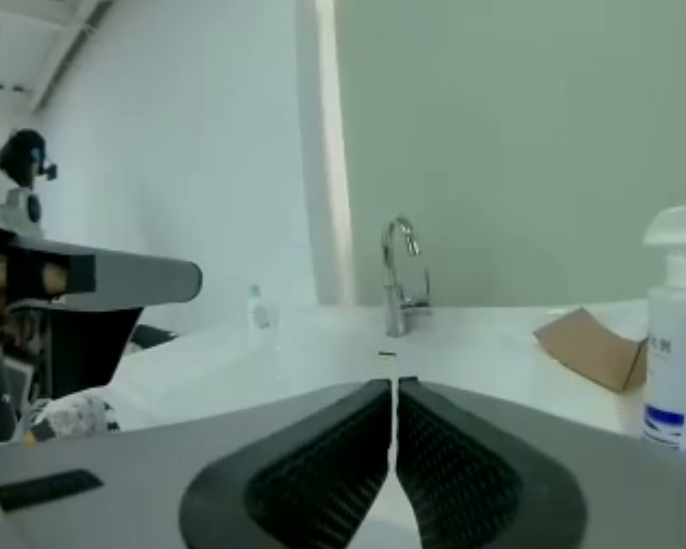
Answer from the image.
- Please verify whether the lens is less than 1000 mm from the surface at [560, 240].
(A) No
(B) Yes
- B
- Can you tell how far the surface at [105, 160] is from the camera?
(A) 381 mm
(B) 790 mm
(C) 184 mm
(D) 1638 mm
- D
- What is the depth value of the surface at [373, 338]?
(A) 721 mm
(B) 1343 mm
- A
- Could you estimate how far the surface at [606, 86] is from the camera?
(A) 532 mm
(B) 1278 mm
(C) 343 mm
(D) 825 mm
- A
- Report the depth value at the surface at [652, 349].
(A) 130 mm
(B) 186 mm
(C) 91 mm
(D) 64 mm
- B
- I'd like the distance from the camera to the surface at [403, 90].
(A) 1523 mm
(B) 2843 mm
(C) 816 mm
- C
